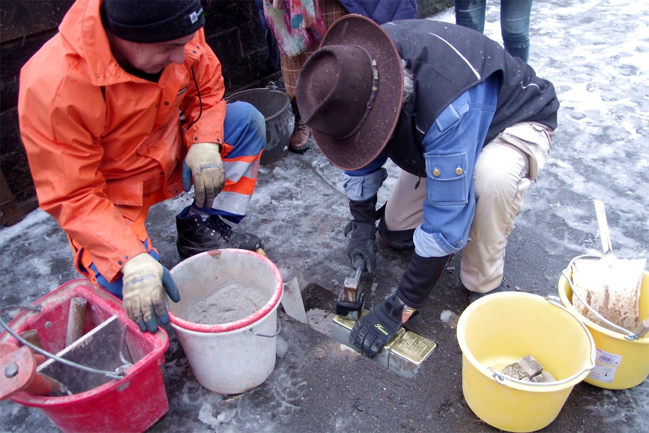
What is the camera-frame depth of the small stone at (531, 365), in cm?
183.7
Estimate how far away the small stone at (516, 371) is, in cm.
183.6
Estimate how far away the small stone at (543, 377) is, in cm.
180.2
